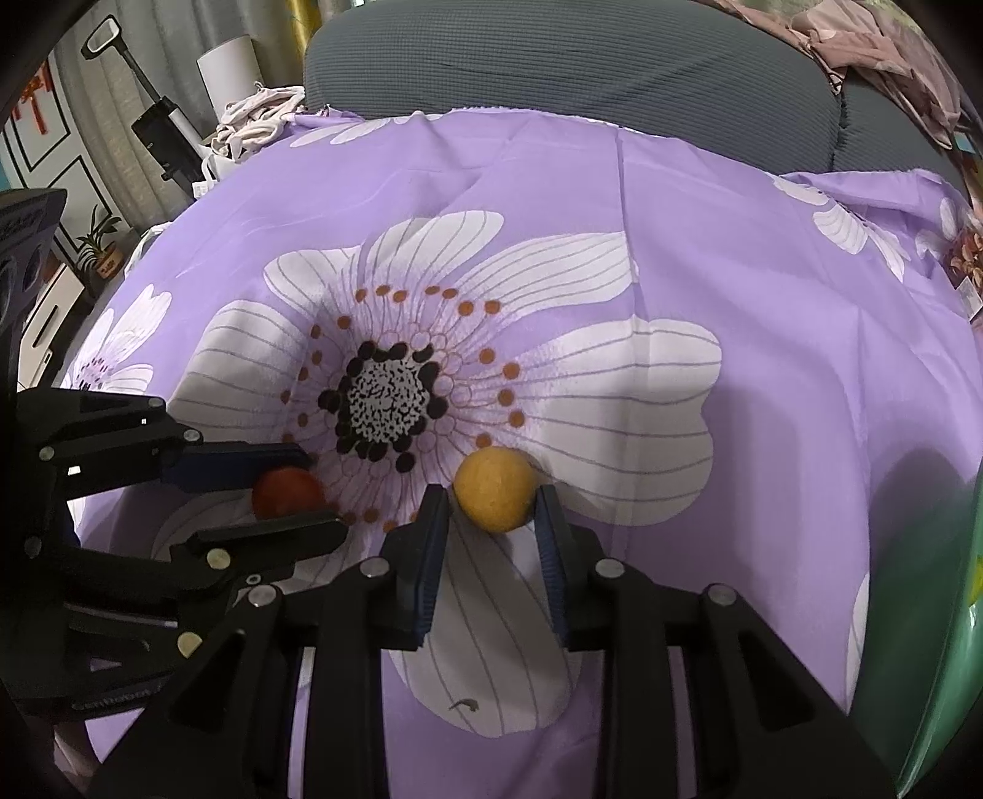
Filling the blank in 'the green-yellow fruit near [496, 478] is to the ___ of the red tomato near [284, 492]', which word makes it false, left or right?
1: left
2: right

1: left

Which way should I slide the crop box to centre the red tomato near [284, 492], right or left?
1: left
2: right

1: left

